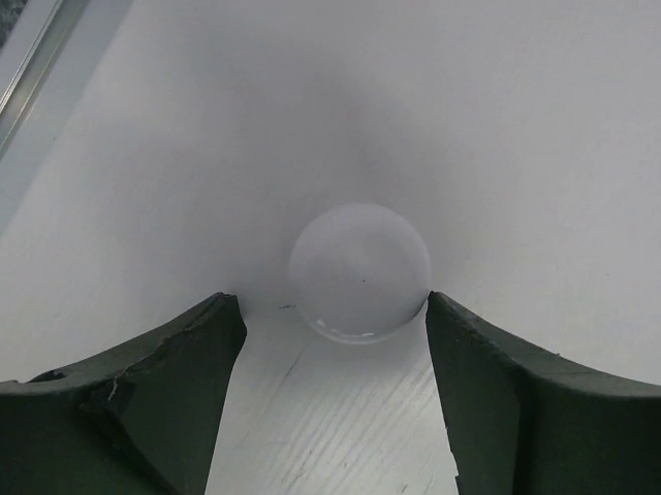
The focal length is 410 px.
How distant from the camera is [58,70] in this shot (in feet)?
0.461

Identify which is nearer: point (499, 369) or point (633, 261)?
point (499, 369)

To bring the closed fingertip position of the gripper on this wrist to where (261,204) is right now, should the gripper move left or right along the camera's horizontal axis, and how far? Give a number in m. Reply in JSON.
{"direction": "left", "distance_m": 0.025}

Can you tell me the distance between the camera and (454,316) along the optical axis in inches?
4.52

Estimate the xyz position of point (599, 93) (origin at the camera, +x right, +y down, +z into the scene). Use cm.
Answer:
(9.9, -5.8, 14.7)

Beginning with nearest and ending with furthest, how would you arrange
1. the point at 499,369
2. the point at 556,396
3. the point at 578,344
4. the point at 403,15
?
the point at 556,396, the point at 499,369, the point at 403,15, the point at 578,344

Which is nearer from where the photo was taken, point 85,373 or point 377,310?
point 85,373

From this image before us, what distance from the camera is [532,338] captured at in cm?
16.0

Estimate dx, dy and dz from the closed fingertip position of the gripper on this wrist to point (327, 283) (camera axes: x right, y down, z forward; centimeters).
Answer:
(-0.1, -0.6, 0.3)

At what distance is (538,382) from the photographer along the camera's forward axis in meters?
0.069

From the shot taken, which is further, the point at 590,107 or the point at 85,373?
the point at 590,107

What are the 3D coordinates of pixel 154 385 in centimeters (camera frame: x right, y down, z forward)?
(-3.6, 2.7, 8.2)

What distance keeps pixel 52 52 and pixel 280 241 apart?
10.2 centimetres

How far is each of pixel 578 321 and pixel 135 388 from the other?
0.525ft

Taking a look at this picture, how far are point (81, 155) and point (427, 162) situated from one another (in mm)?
123

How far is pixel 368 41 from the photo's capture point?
14.1 cm

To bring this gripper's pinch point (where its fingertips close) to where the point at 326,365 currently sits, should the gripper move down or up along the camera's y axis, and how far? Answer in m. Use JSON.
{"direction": "down", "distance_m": 0.026}

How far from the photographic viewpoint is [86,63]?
138 millimetres

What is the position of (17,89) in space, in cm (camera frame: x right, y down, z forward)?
(-10.9, -5.7, 13.9)

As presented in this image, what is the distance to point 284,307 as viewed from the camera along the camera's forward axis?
0.153 meters

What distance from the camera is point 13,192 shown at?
0.143 m

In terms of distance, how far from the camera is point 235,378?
156mm

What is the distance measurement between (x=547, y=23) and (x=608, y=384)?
132 mm

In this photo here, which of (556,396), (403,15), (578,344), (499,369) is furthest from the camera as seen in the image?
(578,344)

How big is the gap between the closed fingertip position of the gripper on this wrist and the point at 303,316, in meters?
0.013

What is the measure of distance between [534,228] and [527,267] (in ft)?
0.050

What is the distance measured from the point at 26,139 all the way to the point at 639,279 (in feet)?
0.779
